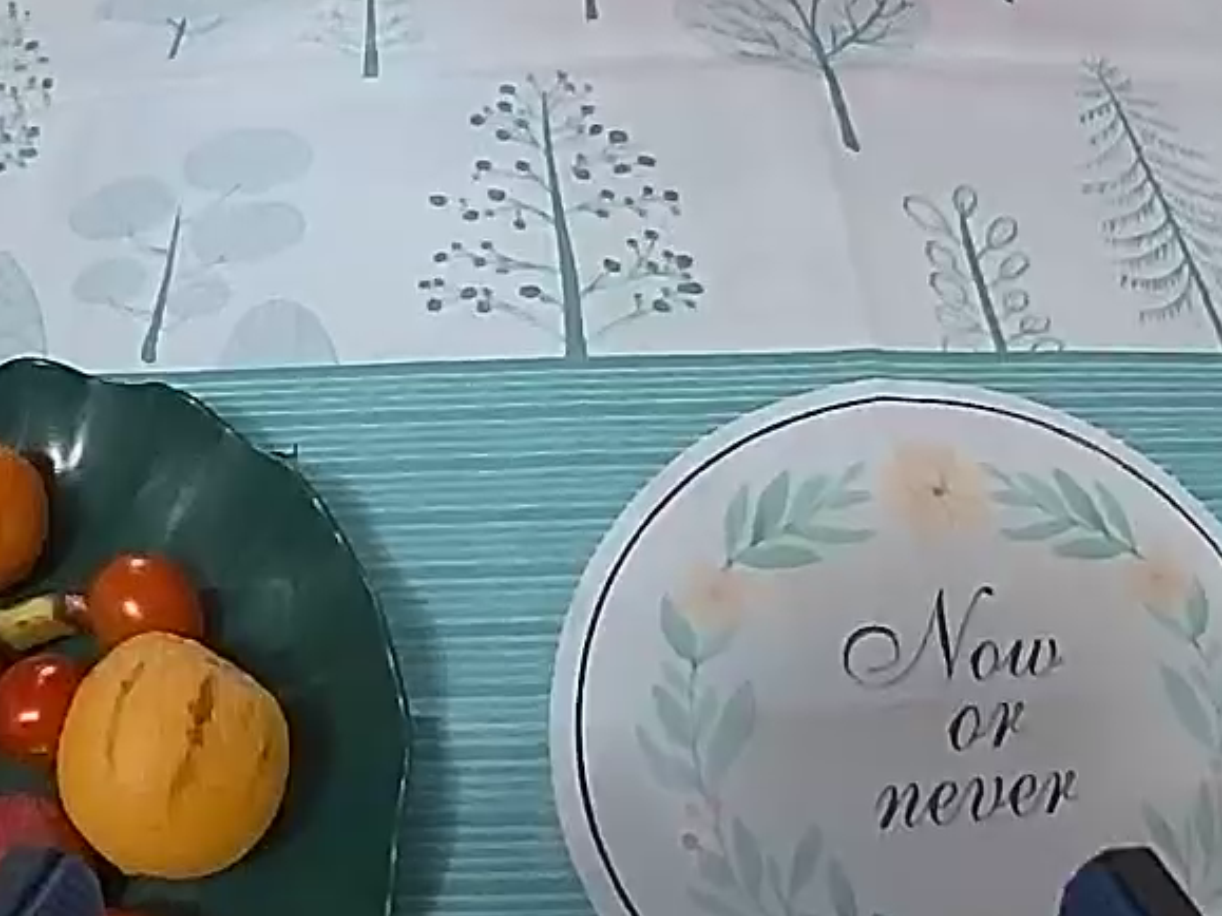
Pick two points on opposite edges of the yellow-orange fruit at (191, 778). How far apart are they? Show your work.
Real size ≈ 5.1 cm
Endpoints: (70, 694), (268, 831)
Apparent size = √((268 − 70)² + (831 − 694)²) = 241 px
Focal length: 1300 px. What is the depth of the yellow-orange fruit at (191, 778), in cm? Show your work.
Depth = focal length × real size / apparent size = 1300 × 5.1 / 241 = 27.5 cm
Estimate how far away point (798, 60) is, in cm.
44.6
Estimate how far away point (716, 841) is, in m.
0.297
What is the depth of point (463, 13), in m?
0.461
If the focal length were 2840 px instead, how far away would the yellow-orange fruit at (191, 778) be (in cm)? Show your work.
Depth = focal length × real size / apparent size = 2840 × 5.1 / 241 = 60.1 cm
